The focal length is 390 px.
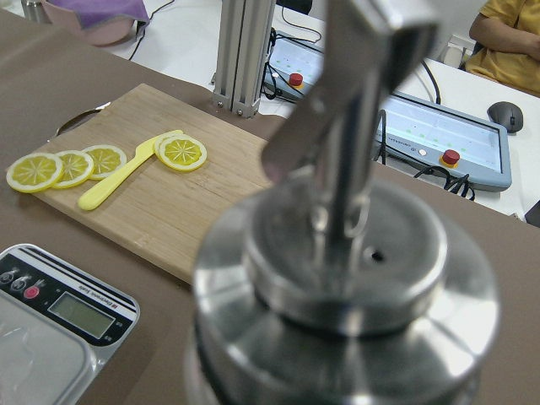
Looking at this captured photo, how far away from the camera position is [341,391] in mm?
97

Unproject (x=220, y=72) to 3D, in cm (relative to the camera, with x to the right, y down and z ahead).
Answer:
(-7.2, -18.4, 55.6)

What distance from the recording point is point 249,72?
0.541m

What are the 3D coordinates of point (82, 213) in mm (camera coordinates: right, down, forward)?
(-199, 12, 412)

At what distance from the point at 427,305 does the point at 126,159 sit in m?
0.430

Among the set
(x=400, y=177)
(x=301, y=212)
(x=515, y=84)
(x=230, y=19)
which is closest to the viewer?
(x=301, y=212)

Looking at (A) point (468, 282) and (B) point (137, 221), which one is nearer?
(A) point (468, 282)

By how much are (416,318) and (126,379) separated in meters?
0.295

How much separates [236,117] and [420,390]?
0.524 m

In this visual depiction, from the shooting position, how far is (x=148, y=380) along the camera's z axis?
1.081 feet

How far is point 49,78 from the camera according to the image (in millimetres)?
582

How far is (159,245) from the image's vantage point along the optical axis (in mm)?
402

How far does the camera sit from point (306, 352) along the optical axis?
0.104m

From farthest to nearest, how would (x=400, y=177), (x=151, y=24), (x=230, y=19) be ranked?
(x=151, y=24) → (x=400, y=177) → (x=230, y=19)

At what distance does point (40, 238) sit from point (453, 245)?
404mm

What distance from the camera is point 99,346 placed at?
32.1cm

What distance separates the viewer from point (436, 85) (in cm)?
95.3

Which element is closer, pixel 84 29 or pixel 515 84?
pixel 84 29

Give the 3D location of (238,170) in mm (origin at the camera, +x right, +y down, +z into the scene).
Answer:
(-42, -40, 496)

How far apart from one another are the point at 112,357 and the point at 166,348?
0.045 m

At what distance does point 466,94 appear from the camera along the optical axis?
97.3cm

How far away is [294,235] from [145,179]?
1.210ft

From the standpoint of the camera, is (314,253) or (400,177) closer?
(314,253)
